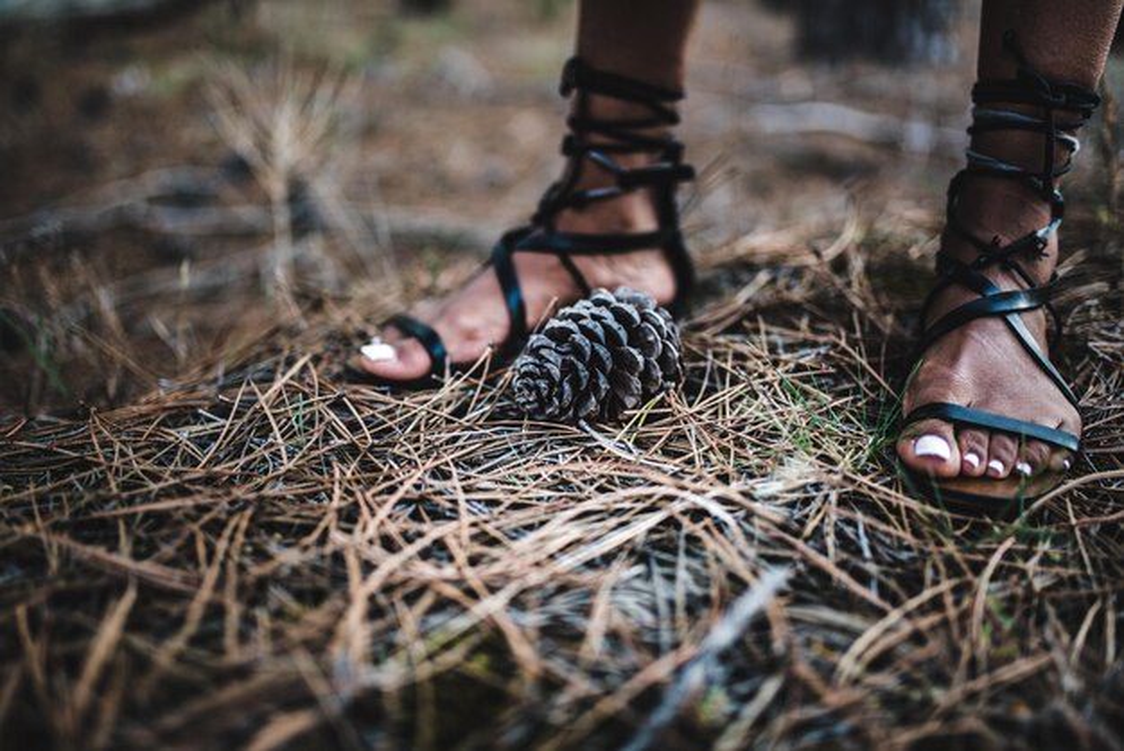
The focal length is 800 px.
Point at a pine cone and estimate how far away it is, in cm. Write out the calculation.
Location: (598, 358)
Endpoints: (516, 396), (674, 326)
Size in the image = √((674 - 516)² + (396 - 326)²) = 173 px
Physical size ≈ 9.1 cm
Depth = focal length · physical size / size in the image = 800 · 9.1 / 173 = 42.1 cm
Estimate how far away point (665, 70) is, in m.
0.517
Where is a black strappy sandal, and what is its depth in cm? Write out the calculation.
Location: (1004, 257)
Endpoints: (979, 509), (1011, 31)
Size in the image = √((1011 - 979)² + (509 - 31)²) = 479 px
Physical size ≈ 24.8 cm
Depth = focal length · physical size / size in the image = 800 · 24.8 / 479 = 41.4 cm
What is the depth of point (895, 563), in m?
0.340
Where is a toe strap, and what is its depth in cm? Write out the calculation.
Location: (995, 424)
Endpoints: (916, 408), (1080, 441)
Size in the image = √((1080 - 916)² + (441 - 408)²) = 167 px
Physical size ≈ 8.1 cm
Depth = focal length · physical size / size in the image = 800 · 8.1 / 167 = 38.8 cm
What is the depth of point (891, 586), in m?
0.325
